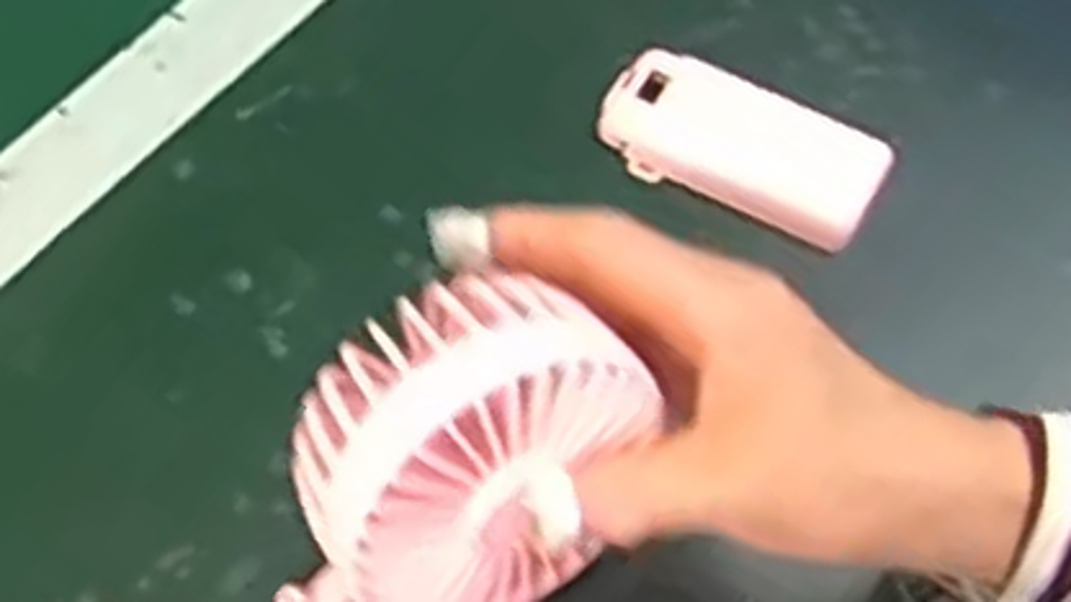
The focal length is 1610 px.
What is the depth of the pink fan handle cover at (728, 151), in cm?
54.8
